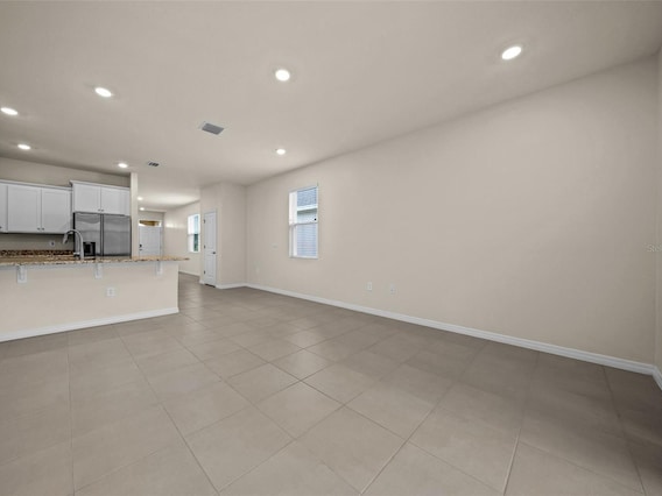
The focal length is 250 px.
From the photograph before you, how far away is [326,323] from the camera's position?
3.67m

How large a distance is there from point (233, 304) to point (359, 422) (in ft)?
12.1

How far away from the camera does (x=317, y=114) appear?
10.7 ft

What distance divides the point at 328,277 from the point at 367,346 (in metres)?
2.14

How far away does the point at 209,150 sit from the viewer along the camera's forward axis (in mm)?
4335

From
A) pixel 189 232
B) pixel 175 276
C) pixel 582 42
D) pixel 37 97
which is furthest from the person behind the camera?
pixel 189 232

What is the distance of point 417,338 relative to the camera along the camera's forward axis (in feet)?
10.3

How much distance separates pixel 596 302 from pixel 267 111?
404cm

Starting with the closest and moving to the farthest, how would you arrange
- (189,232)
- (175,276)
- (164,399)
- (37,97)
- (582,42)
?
(164,399) → (582,42) → (37,97) → (175,276) → (189,232)

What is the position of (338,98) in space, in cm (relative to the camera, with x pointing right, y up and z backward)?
(6, 169, -289)

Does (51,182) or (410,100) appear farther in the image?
(51,182)

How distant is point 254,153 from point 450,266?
3.69 metres

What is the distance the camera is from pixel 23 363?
2.17 m

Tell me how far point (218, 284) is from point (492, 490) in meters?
6.36

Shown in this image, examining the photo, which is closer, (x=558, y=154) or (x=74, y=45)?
(x=74, y=45)

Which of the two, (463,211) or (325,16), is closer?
(325,16)

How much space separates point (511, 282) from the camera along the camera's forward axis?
9.92ft

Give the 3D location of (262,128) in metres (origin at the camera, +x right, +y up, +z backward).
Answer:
(-1.00, 1.70, -3.57)

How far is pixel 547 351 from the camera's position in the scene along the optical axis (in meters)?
2.83

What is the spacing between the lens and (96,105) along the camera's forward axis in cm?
284

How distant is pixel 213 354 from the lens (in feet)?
8.19

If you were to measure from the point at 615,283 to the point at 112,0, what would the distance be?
15.4ft

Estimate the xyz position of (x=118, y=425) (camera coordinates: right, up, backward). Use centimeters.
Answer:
(-131, -109, -147)
